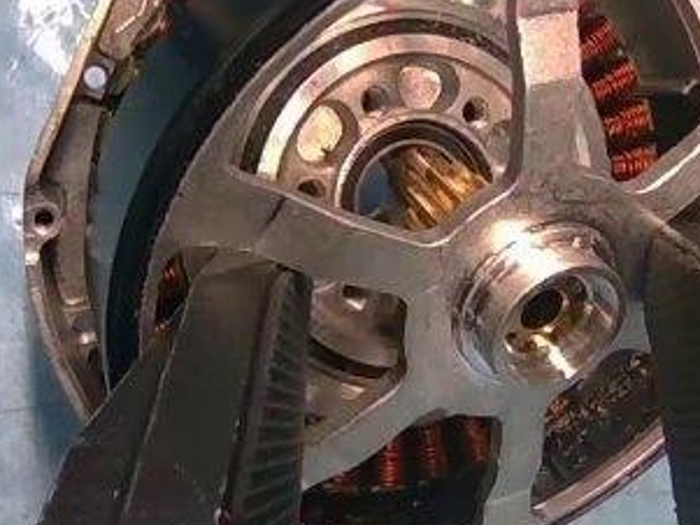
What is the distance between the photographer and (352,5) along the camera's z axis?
0.078 meters

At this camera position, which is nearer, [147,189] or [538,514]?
[147,189]

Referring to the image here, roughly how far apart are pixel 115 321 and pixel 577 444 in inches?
2.41

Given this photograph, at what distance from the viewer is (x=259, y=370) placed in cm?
7.3

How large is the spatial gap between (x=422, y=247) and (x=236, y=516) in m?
0.035

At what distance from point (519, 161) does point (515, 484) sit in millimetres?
42

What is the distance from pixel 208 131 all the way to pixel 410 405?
39 mm

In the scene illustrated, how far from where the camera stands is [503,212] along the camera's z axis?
0.293ft

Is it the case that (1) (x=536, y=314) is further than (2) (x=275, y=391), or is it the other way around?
(1) (x=536, y=314)

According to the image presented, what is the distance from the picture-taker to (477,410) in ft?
0.332

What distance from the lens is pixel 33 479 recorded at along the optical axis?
0.138 meters

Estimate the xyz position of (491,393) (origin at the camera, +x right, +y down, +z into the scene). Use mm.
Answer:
(16, 14, 100)

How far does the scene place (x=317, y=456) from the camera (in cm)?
10.4

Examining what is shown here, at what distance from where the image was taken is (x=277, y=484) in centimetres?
7.3

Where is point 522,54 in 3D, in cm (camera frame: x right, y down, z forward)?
(1.6, -2.0, 8.3)

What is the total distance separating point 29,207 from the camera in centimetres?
12.7

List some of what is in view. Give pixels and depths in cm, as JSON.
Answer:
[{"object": "silvery spoked metal rotor", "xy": [510, 263], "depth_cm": 8.9}]

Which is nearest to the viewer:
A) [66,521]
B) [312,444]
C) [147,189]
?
[66,521]
